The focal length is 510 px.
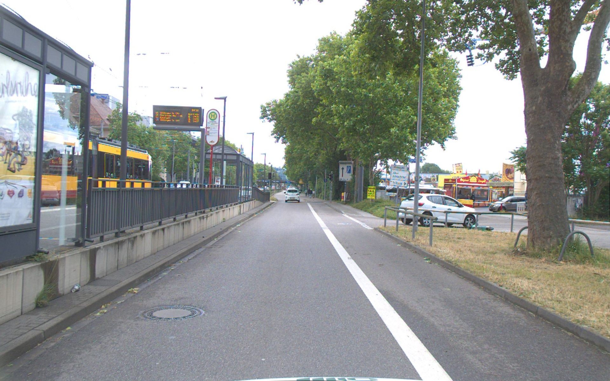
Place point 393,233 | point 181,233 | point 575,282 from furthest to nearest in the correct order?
point 393,233 > point 181,233 > point 575,282

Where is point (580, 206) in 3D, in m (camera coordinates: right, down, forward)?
(17.40, 1.19, 33.03)

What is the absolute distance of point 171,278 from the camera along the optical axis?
8.72 m

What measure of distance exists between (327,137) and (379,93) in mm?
25119

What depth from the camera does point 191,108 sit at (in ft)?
57.1

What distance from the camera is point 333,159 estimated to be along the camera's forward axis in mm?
63686

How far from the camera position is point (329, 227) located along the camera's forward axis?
20.7 metres

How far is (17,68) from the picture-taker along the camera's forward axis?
5.64m

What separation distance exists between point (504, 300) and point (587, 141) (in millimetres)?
30726

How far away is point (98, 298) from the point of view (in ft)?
21.8

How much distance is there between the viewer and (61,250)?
6992mm

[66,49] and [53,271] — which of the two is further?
[66,49]

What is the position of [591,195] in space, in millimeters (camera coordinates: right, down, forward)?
(18594, 502, 33857)

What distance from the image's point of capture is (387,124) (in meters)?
35.8

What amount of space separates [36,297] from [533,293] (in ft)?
20.9

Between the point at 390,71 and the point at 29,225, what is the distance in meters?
15.5

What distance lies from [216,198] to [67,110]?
13.1 meters

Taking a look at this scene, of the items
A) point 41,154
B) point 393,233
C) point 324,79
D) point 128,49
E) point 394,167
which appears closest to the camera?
point 41,154

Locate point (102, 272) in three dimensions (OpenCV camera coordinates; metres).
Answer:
(-3.16, 1.24, 7.81)

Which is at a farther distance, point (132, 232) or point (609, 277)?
point (132, 232)

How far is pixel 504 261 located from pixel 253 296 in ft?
19.6

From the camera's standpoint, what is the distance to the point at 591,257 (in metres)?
11.1

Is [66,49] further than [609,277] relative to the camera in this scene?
No
